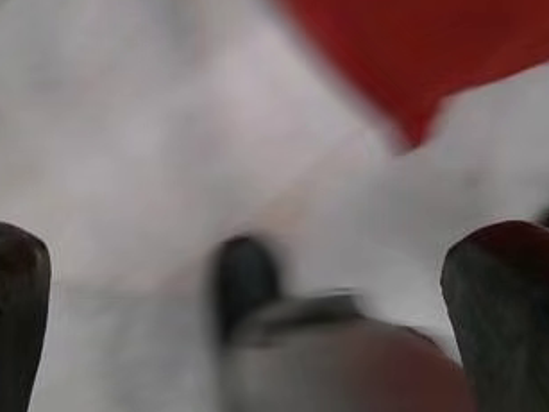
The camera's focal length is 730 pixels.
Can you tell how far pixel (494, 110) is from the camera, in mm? Approx. 653 mm.
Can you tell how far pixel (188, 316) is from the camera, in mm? Approx. 634 mm.
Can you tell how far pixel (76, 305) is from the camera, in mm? Approx. 621 mm.
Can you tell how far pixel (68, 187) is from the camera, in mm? Approx. 615 mm.
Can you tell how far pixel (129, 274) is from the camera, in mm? Approx. 625 mm.
